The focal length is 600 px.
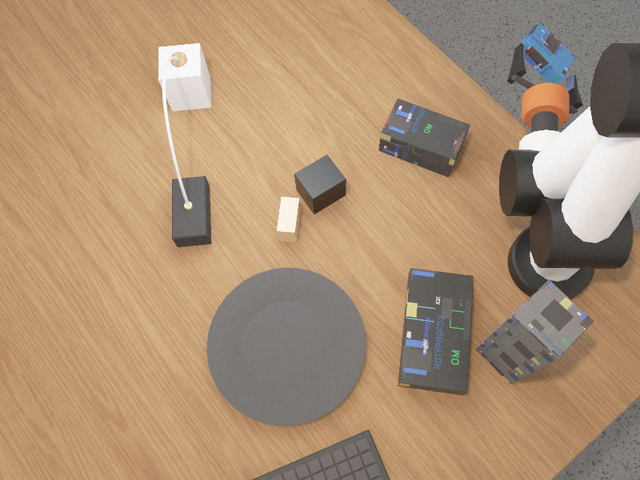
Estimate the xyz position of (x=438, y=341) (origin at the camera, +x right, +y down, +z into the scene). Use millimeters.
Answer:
(181, 154, 915)

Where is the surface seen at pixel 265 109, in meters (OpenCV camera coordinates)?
(-0.102, -0.243, 1.118)

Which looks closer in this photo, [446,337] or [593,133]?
[593,133]

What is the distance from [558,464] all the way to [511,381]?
132mm

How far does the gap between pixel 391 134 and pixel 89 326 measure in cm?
59.1

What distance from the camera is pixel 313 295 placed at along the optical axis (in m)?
0.973

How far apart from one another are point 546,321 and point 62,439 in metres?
0.717

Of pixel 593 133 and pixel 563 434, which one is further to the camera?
pixel 563 434

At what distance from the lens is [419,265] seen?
998mm

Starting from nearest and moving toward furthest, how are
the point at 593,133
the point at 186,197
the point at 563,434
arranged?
the point at 593,133, the point at 563,434, the point at 186,197

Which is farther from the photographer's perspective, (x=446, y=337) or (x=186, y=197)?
(x=186, y=197)

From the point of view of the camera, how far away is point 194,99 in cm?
109.3

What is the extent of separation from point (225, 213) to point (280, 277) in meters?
0.158

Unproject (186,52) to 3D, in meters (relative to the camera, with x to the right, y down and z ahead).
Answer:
(-0.232, -0.327, 1.048)

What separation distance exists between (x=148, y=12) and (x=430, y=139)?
635 mm

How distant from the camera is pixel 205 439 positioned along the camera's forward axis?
904 millimetres

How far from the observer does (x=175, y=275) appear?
100.2 centimetres

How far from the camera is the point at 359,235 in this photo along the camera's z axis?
1020 millimetres

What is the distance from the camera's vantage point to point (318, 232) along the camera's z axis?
1.024 m

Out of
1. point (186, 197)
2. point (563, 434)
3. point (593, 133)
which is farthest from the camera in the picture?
point (186, 197)

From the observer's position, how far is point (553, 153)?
800 millimetres

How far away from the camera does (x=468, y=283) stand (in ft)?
3.109

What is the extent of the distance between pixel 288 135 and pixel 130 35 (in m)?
0.394
